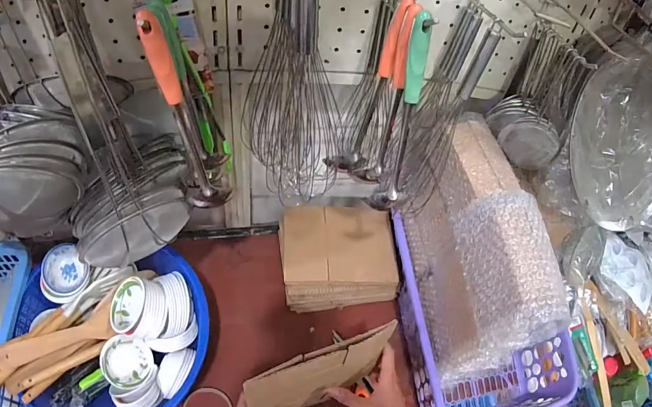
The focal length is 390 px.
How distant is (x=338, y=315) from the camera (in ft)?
2.334

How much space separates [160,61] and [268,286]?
517mm

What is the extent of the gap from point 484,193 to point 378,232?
11.34 inches

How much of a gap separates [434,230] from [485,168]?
144mm

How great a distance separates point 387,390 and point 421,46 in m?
0.421

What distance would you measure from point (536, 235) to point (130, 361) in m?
0.614

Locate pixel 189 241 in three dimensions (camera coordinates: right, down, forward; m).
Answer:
(-0.279, 0.075, 0.760)

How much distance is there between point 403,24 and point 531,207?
27.2cm

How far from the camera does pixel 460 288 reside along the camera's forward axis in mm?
512

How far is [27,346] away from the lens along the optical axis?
40.6cm

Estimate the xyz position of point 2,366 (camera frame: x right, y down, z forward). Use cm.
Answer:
(-44.2, 21.0, 36.0)

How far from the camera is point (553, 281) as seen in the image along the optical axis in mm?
397

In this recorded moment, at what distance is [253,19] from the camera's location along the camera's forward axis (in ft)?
1.405

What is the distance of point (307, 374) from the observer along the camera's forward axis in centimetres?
43.6

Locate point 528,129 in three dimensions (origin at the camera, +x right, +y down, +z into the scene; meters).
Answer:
(0.294, -0.115, 0.503)

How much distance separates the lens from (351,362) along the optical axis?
0.464m

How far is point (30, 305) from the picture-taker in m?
0.510

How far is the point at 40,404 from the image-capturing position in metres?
0.401
